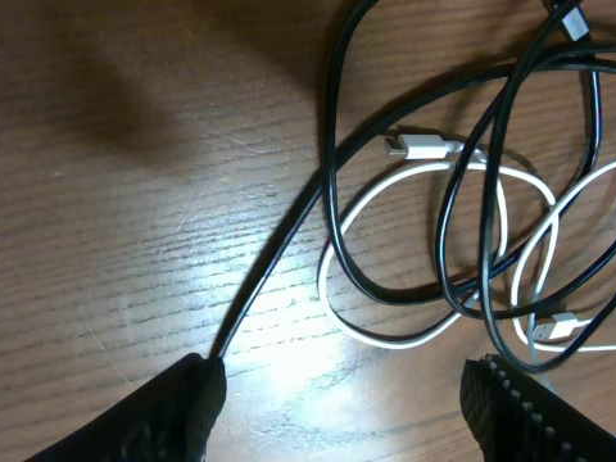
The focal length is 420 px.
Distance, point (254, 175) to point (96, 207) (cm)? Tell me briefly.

Straight line: 5.1 centimeters.

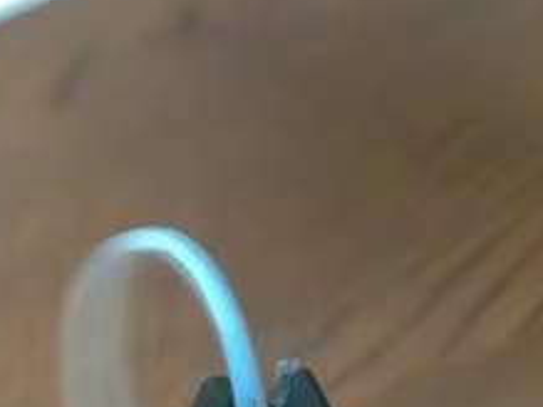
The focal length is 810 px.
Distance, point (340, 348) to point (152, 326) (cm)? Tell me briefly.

Straight line: 10.8 centimeters.

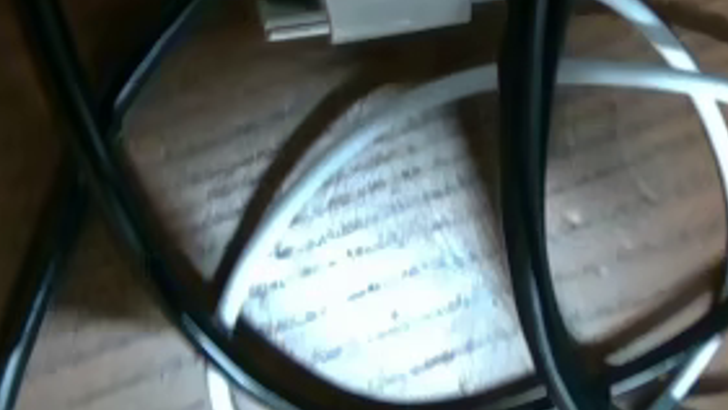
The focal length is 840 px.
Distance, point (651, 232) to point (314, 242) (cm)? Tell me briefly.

Straight line: 5.1 centimeters.

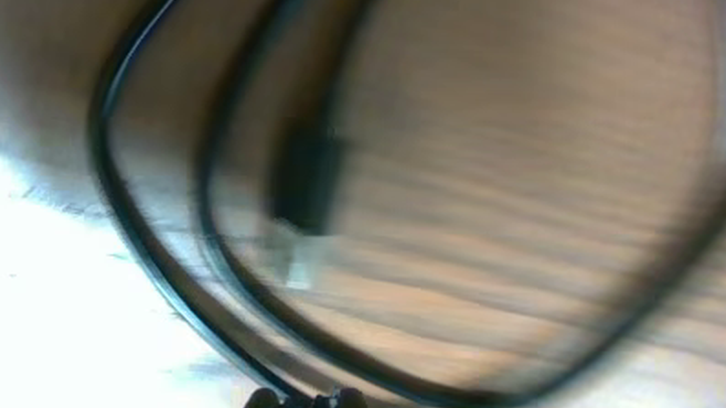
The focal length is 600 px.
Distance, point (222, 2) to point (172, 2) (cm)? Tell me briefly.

Straight line: 0.9 centimeters.

